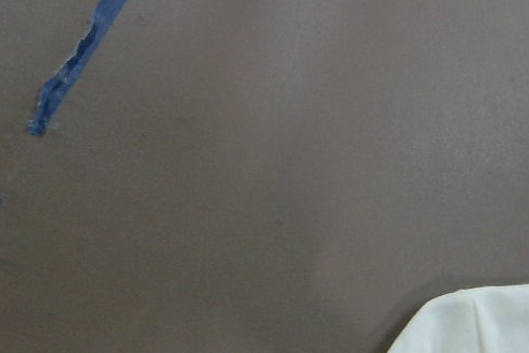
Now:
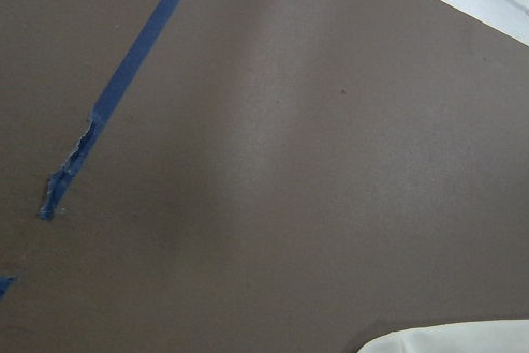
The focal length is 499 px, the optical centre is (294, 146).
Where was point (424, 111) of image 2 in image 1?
[505, 20]
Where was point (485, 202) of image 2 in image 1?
out of view
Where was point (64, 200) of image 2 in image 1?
[59, 113]
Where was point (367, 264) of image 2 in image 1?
[429, 203]
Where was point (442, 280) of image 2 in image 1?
[525, 226]
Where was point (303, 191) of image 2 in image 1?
[349, 112]
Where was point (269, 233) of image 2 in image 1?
[307, 161]
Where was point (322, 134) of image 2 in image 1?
[375, 45]
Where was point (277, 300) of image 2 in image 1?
[315, 242]
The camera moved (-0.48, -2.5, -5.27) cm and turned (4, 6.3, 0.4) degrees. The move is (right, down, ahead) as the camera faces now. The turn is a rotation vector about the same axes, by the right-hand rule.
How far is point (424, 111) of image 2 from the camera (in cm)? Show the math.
In image 1: (505, 20)
Lens distortion: small
With the camera's turn undone = (505, 20) rotated by (-4, -6.3, -0.4) degrees = (440, 59)
Disparity in y = 59 - 111 = -52 px
Pixels from centre = 59 - 146 = -87 px
Depth = (focal length × move down - pixels from centre × move ahead) / disparity = (499 × (-2.5) - (-87) × (-5.27)) / (-52) = (-1247.5 - 458.49) / (-52) = -1705.99 / (-52) = 32.8 cm
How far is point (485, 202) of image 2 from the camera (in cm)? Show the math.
In image 1: out of view, so can't triangulate
Estimated depth ≈ 32.0 cm
